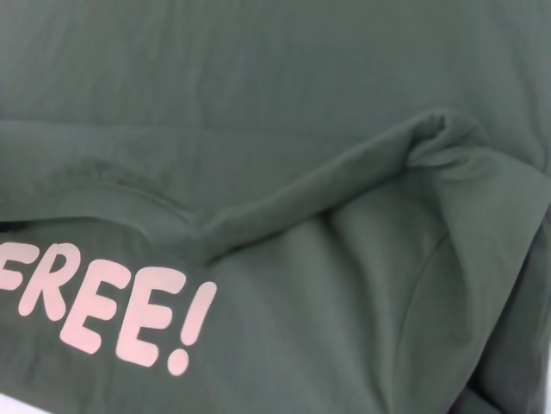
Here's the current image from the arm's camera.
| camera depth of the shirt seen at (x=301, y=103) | 30.5 centimetres |
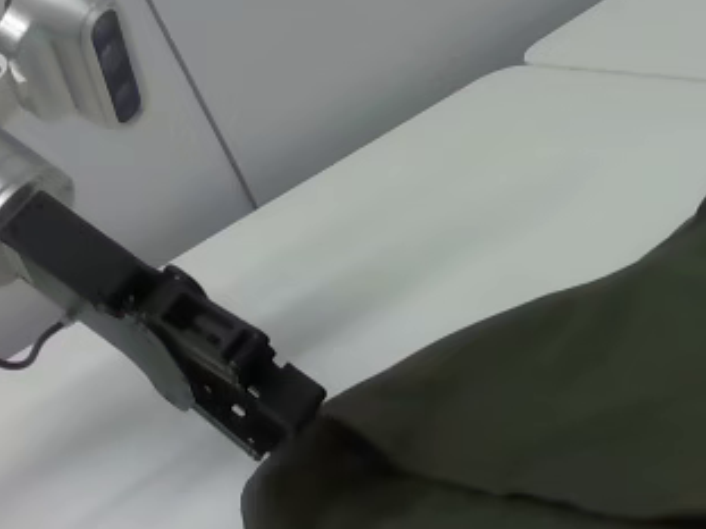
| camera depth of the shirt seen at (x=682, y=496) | 45.7 centimetres |
